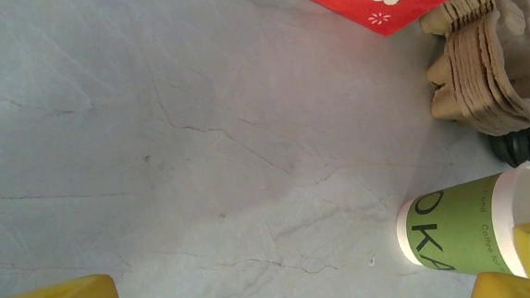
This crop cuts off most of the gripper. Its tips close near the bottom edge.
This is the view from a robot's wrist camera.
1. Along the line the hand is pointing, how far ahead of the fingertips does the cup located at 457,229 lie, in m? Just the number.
0.148
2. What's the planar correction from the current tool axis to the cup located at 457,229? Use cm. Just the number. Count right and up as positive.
(+12.3, -9.3)
